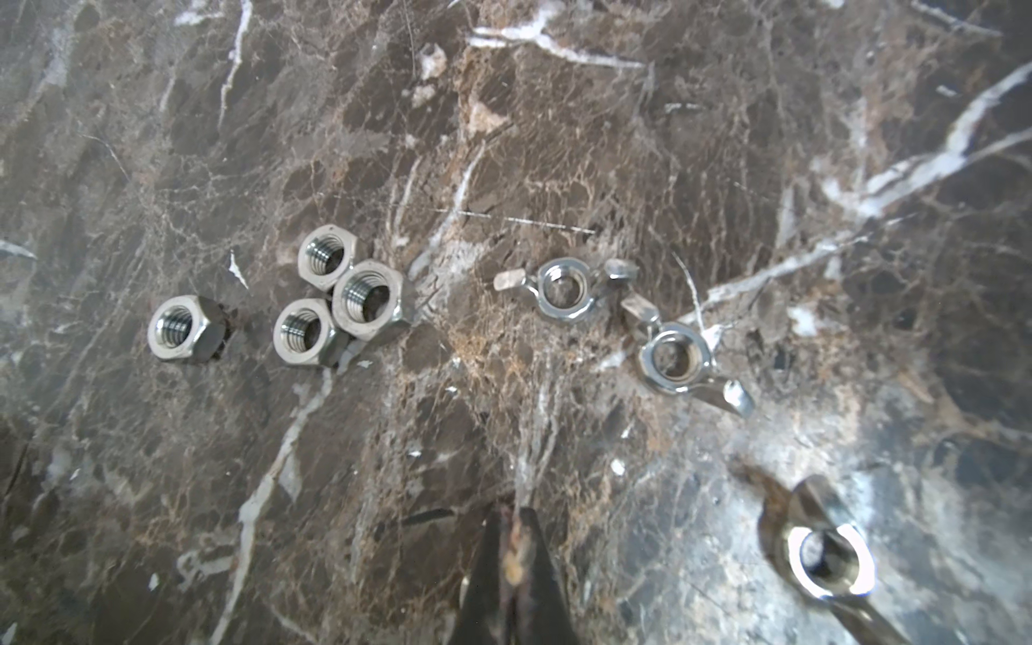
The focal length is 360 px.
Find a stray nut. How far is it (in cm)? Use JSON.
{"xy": [374, 294], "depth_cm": 13.0}
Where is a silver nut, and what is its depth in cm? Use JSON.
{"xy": [188, 321], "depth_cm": 13.4}
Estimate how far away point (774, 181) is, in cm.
11.7
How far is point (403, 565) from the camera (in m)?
0.11
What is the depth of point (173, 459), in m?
0.13
